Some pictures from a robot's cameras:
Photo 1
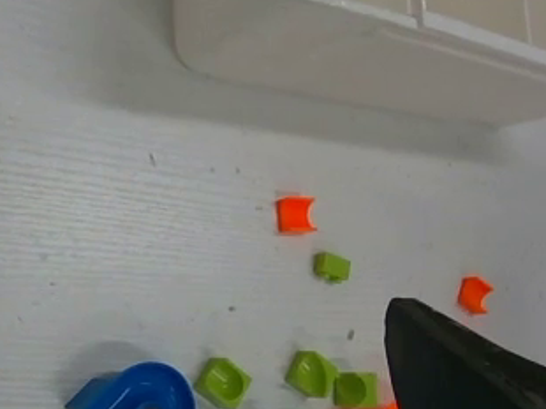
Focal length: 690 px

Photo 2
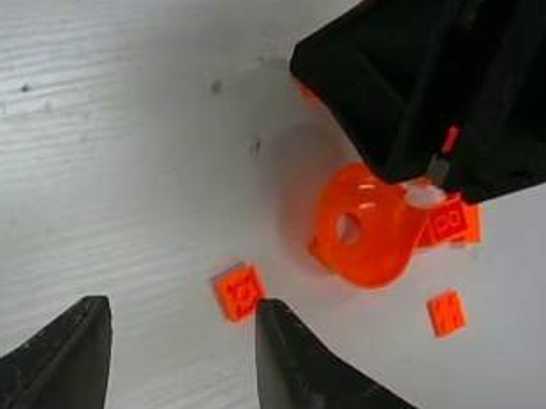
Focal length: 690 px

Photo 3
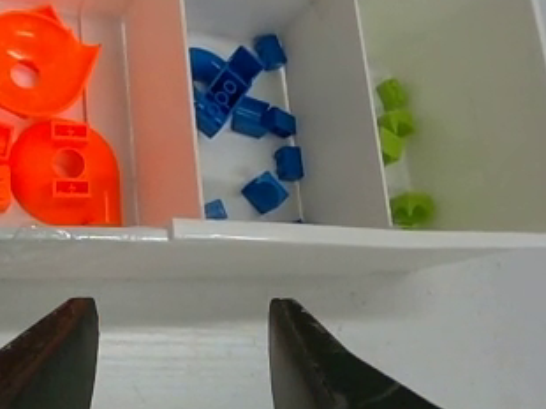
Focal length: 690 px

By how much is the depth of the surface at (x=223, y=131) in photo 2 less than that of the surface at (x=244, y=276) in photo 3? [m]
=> 0.061
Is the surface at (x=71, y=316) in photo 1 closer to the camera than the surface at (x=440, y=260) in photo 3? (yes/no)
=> yes
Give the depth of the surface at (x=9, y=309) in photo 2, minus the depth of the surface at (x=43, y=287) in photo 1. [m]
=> -0.049
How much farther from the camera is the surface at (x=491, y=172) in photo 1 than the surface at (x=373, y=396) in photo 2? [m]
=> 0.339
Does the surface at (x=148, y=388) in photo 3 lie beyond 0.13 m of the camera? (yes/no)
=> yes
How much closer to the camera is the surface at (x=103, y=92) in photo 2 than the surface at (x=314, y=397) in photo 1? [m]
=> 0.082
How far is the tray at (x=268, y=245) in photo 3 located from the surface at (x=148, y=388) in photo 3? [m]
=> 0.095
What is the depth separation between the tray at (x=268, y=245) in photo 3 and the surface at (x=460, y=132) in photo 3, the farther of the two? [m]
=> 0.131
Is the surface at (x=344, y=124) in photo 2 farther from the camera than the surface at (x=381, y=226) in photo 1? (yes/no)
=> no
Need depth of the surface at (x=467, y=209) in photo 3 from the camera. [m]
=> 0.360
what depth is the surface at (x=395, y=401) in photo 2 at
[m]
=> 0.090
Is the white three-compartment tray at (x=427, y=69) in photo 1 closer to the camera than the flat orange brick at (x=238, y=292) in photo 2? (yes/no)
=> no
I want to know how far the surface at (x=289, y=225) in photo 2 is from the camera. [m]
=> 0.267
